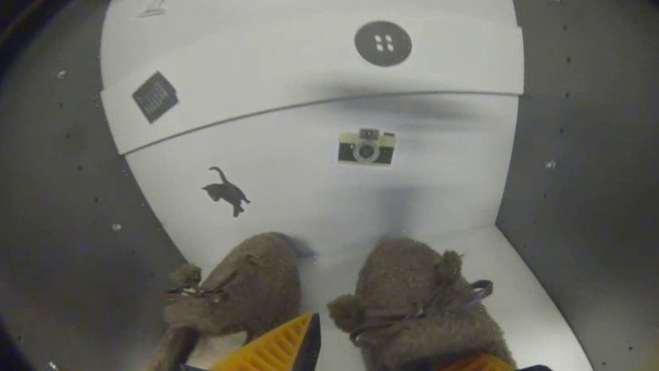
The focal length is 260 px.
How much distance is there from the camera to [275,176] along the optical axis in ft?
0.660

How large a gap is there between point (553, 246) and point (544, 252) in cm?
1.3

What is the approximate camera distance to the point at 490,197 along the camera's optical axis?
225mm

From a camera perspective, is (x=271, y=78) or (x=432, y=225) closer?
(x=271, y=78)

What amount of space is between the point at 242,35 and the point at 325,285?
0.232 m

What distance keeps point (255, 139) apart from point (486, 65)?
0.190 m

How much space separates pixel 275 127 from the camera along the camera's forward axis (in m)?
0.181

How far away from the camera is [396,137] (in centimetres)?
19.0

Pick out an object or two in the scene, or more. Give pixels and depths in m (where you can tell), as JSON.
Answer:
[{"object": "shoe cabinet", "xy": [612, 185]}, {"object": "white cabinet floor", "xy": [539, 300], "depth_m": 0.140}, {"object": "white back panel", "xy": [326, 161], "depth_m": 0.198}, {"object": "cat", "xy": [226, 192], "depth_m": 0.205}, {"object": "white shelf", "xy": [318, 91], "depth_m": 0.171}, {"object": "button", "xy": [383, 44], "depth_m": 0.154}]

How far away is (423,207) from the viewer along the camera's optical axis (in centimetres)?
22.5

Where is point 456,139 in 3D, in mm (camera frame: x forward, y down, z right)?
(193, -45, 101)

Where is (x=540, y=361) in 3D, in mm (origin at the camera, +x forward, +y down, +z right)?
(90, 132, 139)

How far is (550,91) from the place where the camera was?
135 mm

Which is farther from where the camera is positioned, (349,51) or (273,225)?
(273,225)

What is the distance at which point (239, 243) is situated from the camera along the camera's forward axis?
0.772 feet

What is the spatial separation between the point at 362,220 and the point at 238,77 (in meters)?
0.167

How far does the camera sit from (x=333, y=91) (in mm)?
171
